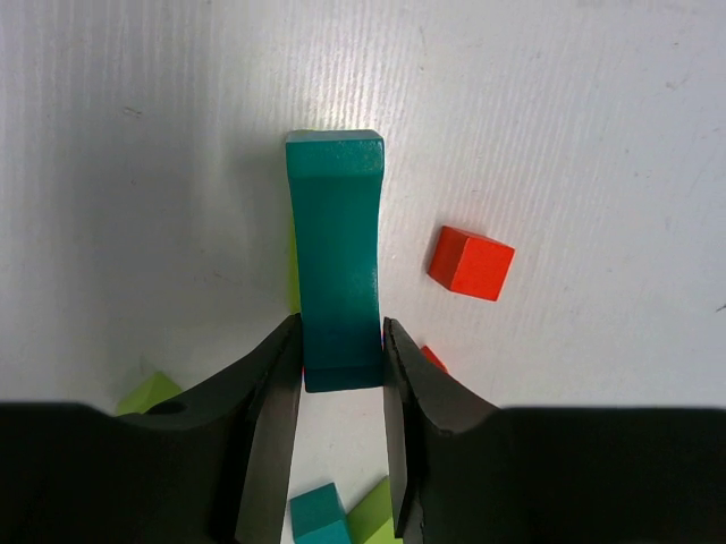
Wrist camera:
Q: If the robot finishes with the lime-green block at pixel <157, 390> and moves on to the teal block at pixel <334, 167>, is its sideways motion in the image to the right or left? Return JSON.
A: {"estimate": "right"}
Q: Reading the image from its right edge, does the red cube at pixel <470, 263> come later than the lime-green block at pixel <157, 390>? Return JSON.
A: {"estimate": "no"}
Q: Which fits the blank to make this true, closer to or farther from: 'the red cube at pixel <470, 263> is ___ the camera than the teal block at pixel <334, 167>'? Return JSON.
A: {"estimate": "farther from"}
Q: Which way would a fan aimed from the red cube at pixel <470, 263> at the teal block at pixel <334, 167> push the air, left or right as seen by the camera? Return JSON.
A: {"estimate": "left"}
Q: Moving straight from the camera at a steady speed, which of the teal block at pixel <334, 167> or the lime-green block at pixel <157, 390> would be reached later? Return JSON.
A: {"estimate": "the lime-green block"}
